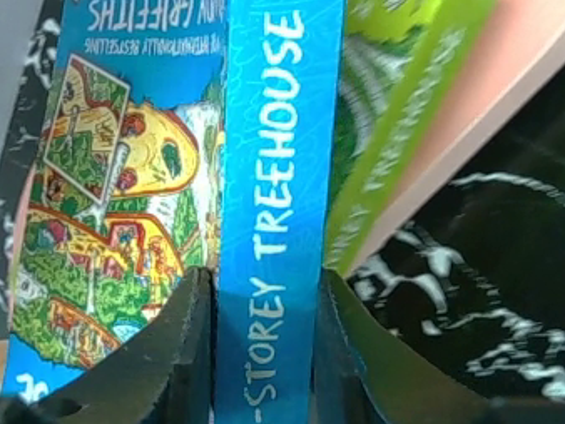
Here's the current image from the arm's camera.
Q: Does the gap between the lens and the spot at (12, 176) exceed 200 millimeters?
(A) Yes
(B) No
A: (A)
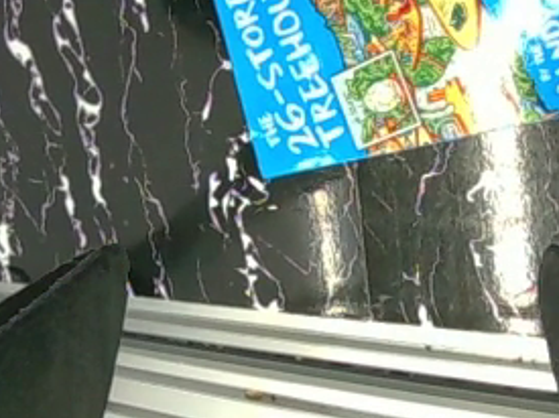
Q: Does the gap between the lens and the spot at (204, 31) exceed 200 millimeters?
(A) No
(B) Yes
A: (B)
